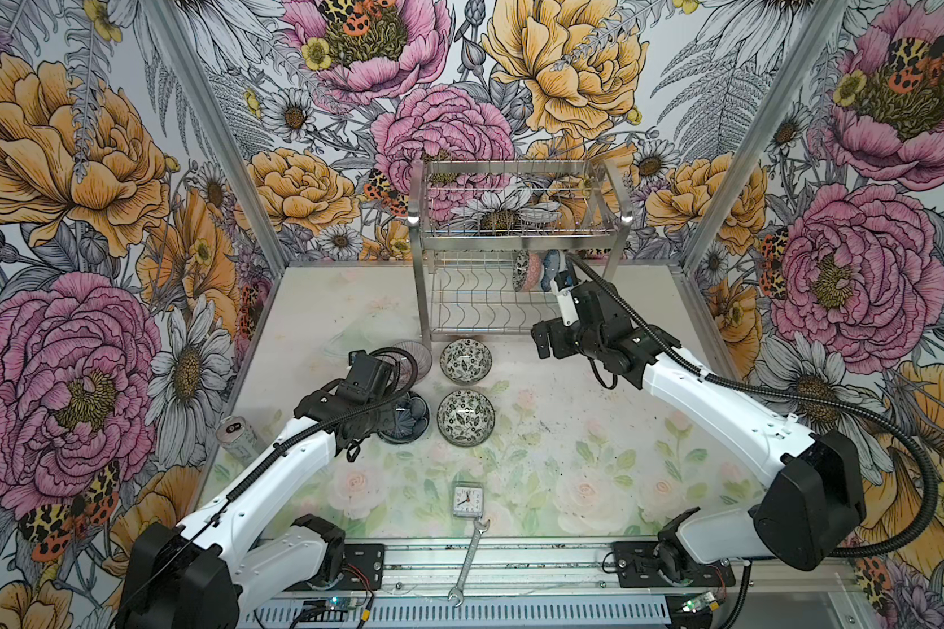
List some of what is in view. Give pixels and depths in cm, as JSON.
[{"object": "aluminium base rail", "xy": [405, 586], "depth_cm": 74.7}, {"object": "silver metal wrench", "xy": [479, 529], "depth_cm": 79.0}, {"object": "small square white clock", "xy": [468, 495], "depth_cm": 81.3}]
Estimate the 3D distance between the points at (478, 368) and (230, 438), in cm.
51.1
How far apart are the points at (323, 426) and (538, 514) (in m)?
0.48
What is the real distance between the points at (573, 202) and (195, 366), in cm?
95.0
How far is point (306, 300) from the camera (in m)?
1.14
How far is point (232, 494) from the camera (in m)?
0.46
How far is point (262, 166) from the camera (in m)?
1.02
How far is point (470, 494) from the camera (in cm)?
81.8
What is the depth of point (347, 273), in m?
1.21
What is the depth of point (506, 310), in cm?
108.1
